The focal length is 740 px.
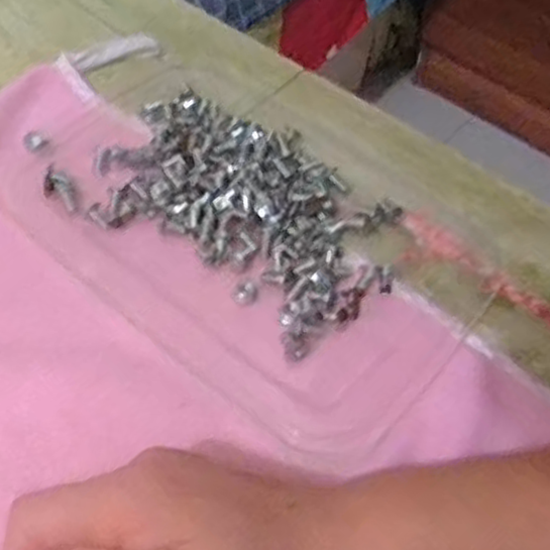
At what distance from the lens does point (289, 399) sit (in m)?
0.323

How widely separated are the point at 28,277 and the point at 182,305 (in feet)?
0.243

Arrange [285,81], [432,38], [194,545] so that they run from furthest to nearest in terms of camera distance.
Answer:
1. [432,38]
2. [285,81]
3. [194,545]

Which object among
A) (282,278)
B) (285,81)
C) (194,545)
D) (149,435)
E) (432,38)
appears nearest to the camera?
(194,545)

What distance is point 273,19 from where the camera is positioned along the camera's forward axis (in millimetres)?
843

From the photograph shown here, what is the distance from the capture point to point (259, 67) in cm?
45.6

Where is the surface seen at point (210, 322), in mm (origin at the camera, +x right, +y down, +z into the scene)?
(-30, 22, 341)

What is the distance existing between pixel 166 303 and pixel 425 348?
0.397 ft

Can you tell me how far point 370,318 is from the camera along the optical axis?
1.137 ft

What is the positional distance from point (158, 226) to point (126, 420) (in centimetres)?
10.0

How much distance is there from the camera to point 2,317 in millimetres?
335

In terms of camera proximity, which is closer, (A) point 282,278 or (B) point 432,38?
(A) point 282,278

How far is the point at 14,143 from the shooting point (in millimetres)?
394

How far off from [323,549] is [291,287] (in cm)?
13.4

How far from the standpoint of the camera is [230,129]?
1.326 ft

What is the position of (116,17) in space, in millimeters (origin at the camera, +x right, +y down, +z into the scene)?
(-102, -166, 473)

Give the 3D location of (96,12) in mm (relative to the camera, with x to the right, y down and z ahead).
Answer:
(-117, -171, 477)

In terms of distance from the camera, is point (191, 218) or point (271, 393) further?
point (191, 218)

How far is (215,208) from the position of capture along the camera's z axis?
1.210 feet

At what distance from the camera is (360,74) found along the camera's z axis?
1863mm

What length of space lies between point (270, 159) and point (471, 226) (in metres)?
0.111

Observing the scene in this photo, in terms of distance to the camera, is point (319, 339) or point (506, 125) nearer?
point (319, 339)

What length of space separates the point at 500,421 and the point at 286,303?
106 millimetres
